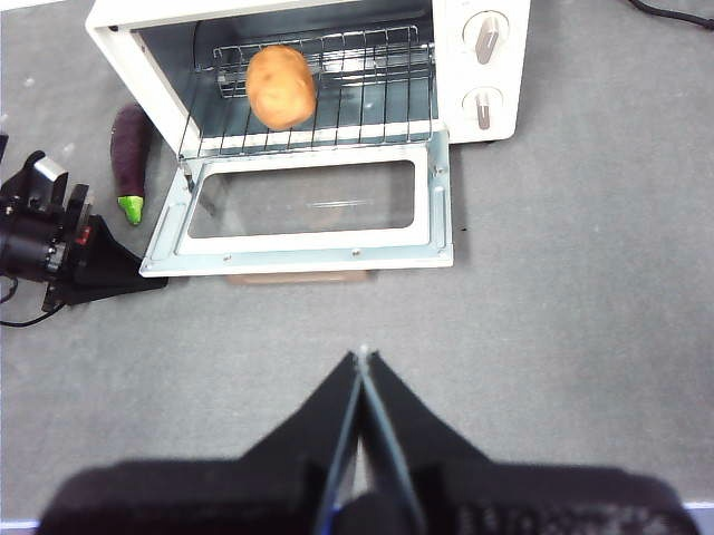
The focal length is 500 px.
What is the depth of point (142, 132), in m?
0.594
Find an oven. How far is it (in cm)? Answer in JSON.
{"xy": [480, 67], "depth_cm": 43.4}
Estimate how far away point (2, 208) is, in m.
0.397
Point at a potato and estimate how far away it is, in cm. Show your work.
Location: (280, 85)
Edge pixels: (248, 97), (313, 75)
Apparent size = √((313 - 248)² + (97 - 75)²) = 69 px
Real size ≈ 6.4 cm
Distance = focal length · real size / apparent size = 500 · 6.4 / 69 = 46.4 cm
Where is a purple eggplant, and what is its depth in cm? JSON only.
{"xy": [129, 151], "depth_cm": 57.0}
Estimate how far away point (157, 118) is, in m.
0.498
